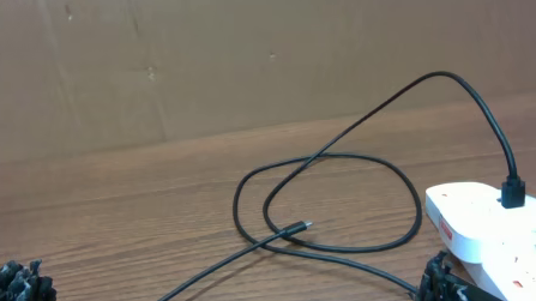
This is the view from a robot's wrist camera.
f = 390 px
### The white elongated plastic power strip at 519,268 sits on which side of the fingers, left or right?
right

### remaining end effector advance to the connector at 512,191 (millimeters)?
162 mm

### am i left of the connector at 512,191
yes

### gripper pushed 70 mm where it points... still short of the white elongated plastic power strip at 519,268?
yes

